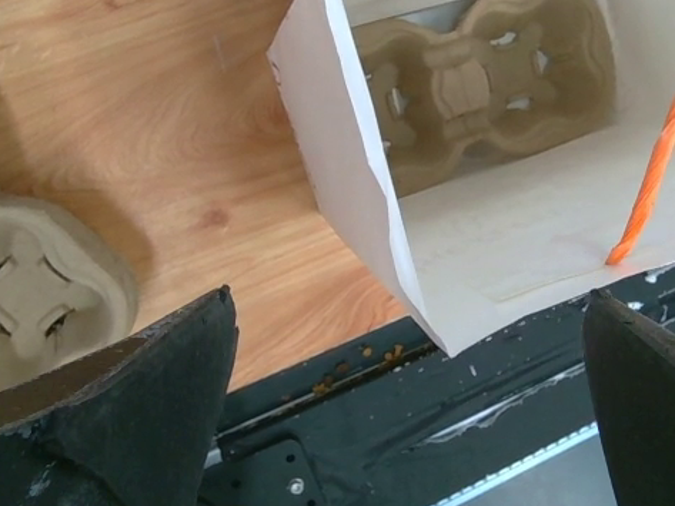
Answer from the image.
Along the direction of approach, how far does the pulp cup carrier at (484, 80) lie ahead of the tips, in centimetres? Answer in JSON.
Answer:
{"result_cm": 24.6}
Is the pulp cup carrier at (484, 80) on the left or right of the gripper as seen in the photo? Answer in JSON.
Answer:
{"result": "right"}
